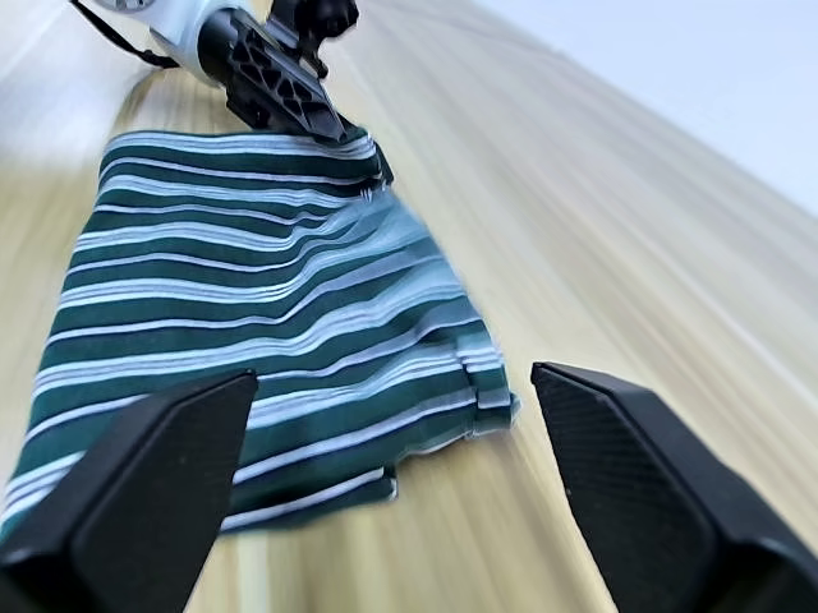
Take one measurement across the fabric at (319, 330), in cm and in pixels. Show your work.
Actual size: about 18.2 cm
Edge pixels: (51, 332), (486, 329)
Size in the image = sqrt((486 - 51)^2 + (332 - 329)^2) = 435 px
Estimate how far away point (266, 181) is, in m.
0.247
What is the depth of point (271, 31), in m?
0.273
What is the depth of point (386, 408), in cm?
15.2
